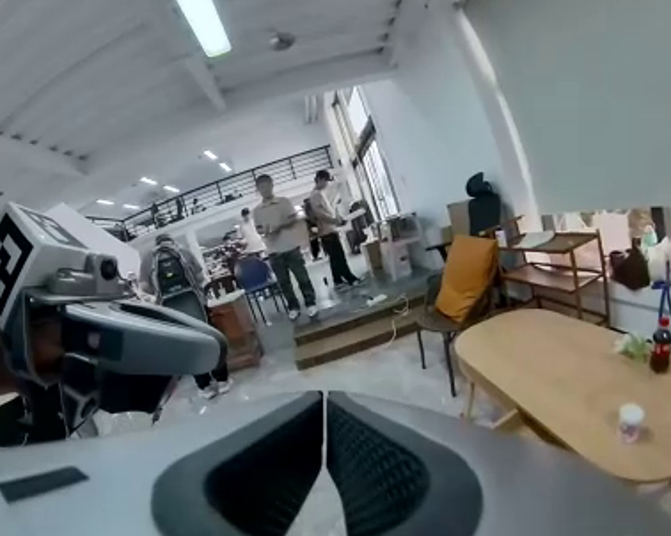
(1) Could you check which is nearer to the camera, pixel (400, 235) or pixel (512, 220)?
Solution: pixel (512, 220)
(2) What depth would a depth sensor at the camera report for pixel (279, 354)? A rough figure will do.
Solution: roughly 2.7m
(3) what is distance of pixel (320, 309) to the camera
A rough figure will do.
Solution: roughly 3.1m
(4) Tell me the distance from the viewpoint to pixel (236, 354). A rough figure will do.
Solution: roughly 2.5m
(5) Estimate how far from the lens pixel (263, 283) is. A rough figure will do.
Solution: roughly 3.2m
